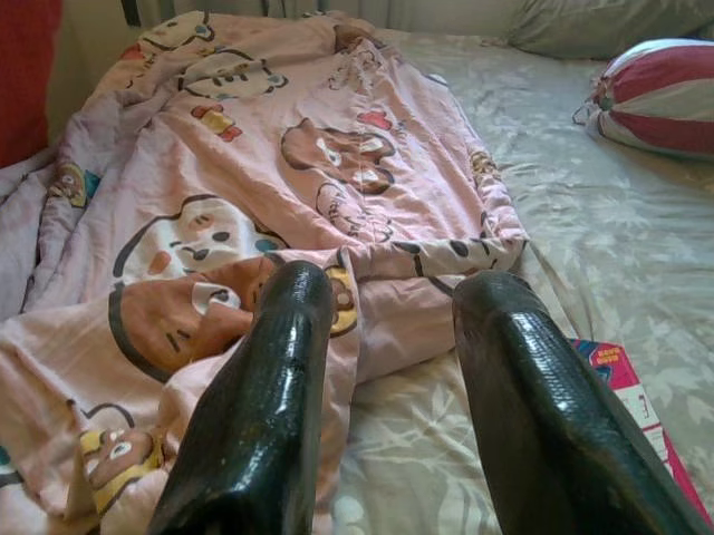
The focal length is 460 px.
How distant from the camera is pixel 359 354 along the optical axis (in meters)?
0.404

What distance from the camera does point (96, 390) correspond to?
1.162 feet

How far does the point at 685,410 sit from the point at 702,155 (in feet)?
2.142

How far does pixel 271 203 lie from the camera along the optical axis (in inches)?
22.88

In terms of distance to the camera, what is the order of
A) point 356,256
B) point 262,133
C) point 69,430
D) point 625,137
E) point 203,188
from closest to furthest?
point 69,430
point 356,256
point 203,188
point 262,133
point 625,137

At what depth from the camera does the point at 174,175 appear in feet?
2.053

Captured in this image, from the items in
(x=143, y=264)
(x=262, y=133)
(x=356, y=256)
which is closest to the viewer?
(x=356, y=256)

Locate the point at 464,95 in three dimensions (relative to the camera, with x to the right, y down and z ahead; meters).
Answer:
(0.249, -0.398, 1.037)

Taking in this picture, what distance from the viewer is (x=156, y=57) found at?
0.941 metres

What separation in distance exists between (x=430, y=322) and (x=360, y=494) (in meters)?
0.172

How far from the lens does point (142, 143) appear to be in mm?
675

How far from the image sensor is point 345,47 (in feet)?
3.518

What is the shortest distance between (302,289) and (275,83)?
926mm

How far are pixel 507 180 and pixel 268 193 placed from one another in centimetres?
41.7

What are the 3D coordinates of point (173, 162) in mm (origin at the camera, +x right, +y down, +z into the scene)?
(-265, -152, 650)

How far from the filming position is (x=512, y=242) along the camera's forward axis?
54.8 centimetres

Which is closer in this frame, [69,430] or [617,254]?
[69,430]

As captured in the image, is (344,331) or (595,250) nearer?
(344,331)

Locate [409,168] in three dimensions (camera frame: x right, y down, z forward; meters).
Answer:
(0.085, -0.158, 0.724)

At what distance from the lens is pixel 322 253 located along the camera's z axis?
43.0cm

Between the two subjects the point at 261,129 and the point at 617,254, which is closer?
the point at 617,254

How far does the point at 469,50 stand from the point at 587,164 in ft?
2.091

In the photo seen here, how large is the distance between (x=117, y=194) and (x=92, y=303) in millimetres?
238
